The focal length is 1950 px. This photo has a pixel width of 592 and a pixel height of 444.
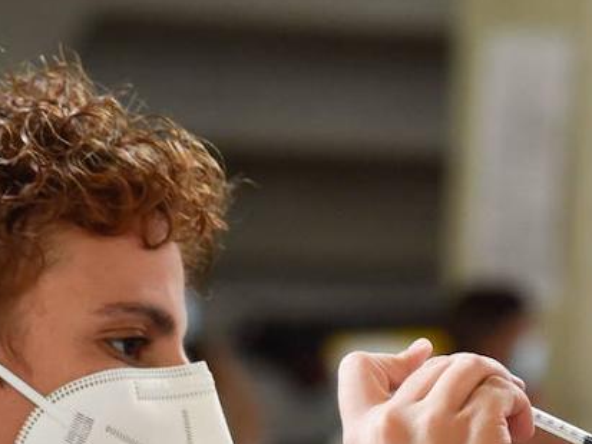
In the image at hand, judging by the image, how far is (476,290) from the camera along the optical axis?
4.38 meters

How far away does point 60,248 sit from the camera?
66.9 inches

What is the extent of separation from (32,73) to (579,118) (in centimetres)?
292

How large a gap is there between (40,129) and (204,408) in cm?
29

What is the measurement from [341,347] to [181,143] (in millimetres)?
3350

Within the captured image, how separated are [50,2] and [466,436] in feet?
15.0

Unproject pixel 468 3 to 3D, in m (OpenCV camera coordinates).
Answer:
(0.42, -0.54, 4.82)

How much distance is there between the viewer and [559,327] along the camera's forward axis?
15.3ft

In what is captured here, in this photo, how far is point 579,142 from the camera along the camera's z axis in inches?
182

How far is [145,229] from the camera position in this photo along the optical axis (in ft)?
5.70

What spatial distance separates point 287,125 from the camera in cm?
734

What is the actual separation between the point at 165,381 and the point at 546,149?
303 centimetres

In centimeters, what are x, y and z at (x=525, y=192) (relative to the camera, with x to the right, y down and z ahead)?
(55, -7, 471)

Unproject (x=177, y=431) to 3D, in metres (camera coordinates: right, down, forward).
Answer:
(-0.11, 0.19, 1.77)

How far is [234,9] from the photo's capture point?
661 cm

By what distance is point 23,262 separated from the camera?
5.55 feet

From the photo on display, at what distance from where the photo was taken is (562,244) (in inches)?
184
